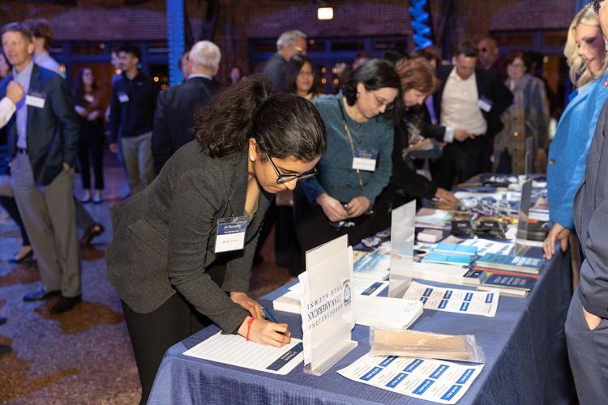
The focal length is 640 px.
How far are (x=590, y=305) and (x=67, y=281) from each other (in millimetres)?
3030

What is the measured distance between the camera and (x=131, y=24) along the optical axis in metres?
12.1

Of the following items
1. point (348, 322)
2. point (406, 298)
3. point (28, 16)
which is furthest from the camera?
point (28, 16)

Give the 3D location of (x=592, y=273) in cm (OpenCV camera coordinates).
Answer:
(66, 16, 145)

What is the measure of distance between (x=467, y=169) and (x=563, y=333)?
2.81 metres

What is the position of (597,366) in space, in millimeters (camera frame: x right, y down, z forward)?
(729, 407, 1580)

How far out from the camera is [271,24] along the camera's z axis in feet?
38.2

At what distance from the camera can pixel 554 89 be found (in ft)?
36.1

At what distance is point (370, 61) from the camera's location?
259cm

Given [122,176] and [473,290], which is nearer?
[473,290]

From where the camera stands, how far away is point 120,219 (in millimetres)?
1783

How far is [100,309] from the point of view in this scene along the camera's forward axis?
3.70 meters

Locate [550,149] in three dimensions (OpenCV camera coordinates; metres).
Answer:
(0.98, -0.21, 2.53)

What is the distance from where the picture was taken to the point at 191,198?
150 centimetres

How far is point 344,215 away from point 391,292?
881mm

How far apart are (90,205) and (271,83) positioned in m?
5.43

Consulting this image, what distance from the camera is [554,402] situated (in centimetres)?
230

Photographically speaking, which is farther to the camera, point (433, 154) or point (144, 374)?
point (433, 154)

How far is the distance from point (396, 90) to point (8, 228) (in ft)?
14.7

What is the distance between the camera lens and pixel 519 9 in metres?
10.1

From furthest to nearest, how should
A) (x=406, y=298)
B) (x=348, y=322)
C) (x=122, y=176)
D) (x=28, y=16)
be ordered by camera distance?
(x=28, y=16)
(x=122, y=176)
(x=406, y=298)
(x=348, y=322)

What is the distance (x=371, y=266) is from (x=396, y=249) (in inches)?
13.4
